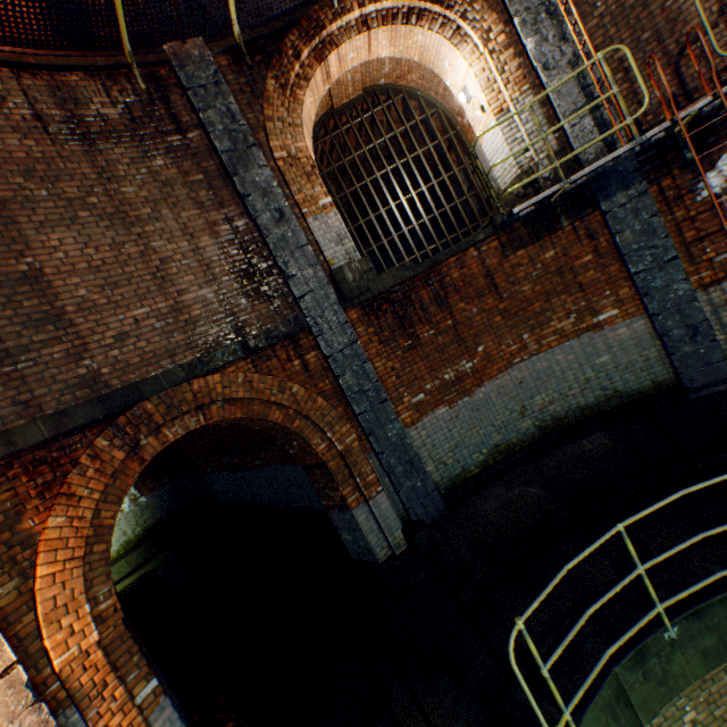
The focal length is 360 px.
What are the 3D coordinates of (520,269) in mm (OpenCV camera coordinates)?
(2957, -1761, 6832)

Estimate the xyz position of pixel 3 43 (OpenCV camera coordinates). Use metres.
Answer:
(-4.89, -4.35, 4.94)

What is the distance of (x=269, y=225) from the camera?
6.23m

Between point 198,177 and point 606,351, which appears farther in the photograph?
point 606,351

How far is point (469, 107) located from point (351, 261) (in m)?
3.86

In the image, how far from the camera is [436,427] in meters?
6.99

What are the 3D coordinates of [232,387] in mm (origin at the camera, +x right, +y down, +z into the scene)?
(-2029, 378, 5621)

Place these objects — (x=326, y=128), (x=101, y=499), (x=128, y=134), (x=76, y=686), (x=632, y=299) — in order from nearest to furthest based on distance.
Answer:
(x=76, y=686), (x=101, y=499), (x=128, y=134), (x=632, y=299), (x=326, y=128)

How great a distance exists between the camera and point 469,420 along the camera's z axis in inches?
279

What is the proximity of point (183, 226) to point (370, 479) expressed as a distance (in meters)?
5.27

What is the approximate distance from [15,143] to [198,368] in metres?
3.79

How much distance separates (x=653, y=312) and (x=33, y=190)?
9648 mm

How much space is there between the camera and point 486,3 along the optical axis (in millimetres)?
6191

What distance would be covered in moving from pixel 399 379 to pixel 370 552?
124 inches

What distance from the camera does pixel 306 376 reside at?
6344 millimetres

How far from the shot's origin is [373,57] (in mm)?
7293

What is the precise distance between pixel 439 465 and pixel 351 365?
8.51ft

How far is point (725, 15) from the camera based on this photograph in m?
5.07

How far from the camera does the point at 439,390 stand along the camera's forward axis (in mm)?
7016

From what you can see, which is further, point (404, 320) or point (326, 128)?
point (326, 128)

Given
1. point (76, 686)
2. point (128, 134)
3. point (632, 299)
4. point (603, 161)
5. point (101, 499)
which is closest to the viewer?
point (76, 686)

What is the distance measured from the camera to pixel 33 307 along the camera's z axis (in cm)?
451

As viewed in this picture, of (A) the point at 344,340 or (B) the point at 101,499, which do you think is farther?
(A) the point at 344,340
